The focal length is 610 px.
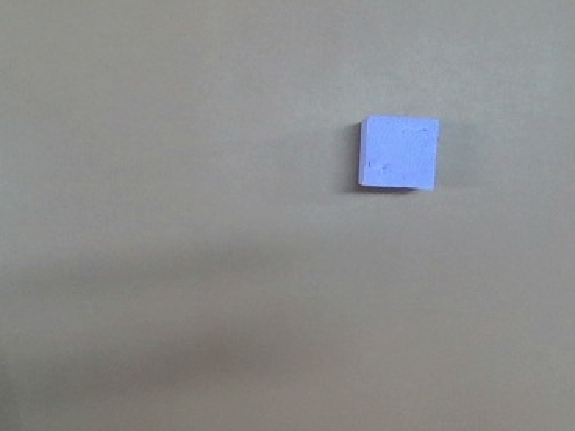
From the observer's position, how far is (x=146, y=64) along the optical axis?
0.575 meters

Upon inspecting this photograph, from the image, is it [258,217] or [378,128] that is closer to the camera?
[378,128]

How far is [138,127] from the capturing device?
1.900 feet

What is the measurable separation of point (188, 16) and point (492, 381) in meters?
0.456

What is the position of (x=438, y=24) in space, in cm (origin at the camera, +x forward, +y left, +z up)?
(56.5, -13.8, 17.5)

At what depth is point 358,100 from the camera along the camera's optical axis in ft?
1.875

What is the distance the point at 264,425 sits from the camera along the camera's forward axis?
594 mm

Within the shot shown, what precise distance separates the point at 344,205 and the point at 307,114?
0.092 metres

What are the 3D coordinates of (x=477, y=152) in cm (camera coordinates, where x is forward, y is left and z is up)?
(57.1, -17.9, 5.9)

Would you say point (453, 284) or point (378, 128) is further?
point (453, 284)

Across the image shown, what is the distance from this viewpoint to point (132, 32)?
57.3 centimetres

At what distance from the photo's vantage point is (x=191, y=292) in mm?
588

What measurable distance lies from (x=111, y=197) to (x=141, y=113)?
85 millimetres

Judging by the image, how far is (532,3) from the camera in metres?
0.561

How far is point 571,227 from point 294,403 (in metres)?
0.319

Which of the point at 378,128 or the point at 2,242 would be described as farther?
the point at 2,242

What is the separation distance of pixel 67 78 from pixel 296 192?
23.8 cm

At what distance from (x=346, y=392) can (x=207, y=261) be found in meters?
0.189

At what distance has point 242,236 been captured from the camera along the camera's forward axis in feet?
1.912

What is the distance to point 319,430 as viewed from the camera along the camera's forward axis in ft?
1.944

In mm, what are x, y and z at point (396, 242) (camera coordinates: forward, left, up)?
(579, -104, -27)
